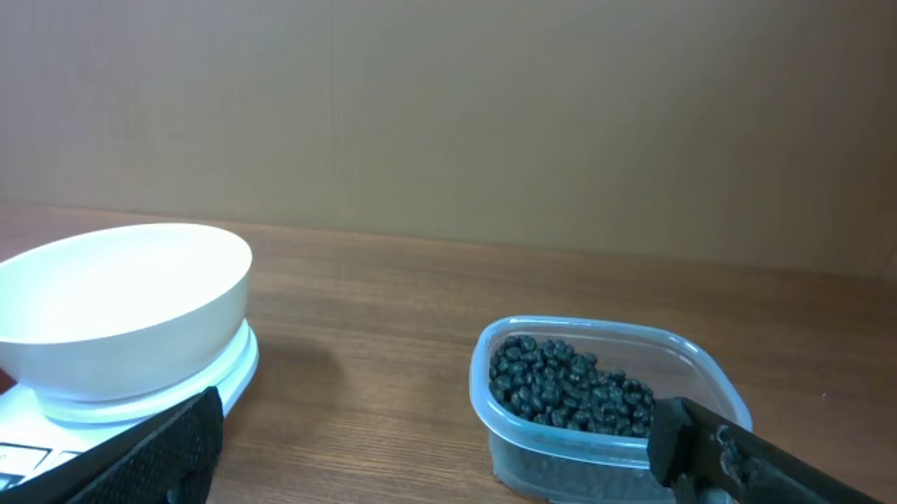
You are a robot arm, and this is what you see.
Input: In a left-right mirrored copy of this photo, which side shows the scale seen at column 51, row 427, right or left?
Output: right
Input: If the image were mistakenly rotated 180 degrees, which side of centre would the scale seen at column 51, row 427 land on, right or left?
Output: right
